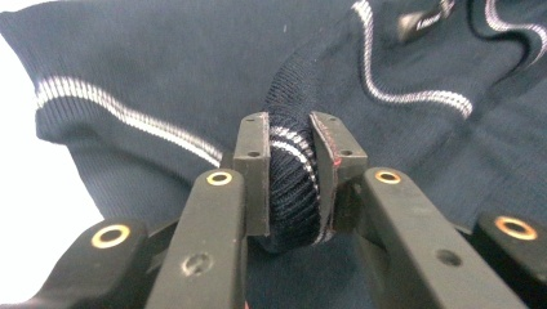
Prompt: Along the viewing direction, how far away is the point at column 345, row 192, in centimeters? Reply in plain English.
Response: The camera sees the point at column 345, row 192 at a depth of 8.8 cm.

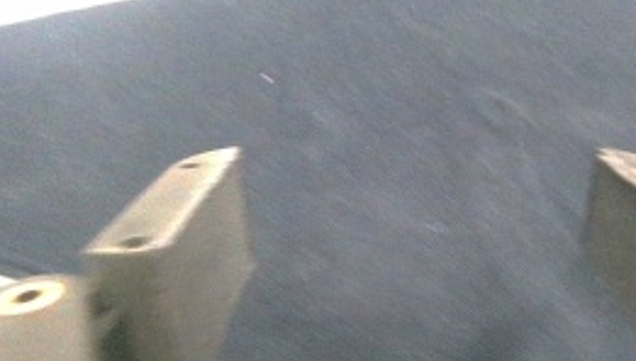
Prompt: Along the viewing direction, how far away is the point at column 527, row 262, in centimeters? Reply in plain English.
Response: The camera sees the point at column 527, row 262 at a depth of 18.3 cm.

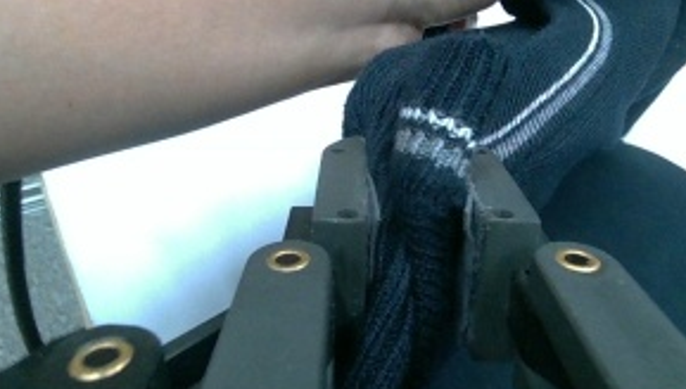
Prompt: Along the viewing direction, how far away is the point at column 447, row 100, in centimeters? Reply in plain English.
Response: The camera sees the point at column 447, row 100 at a depth of 11.1 cm.

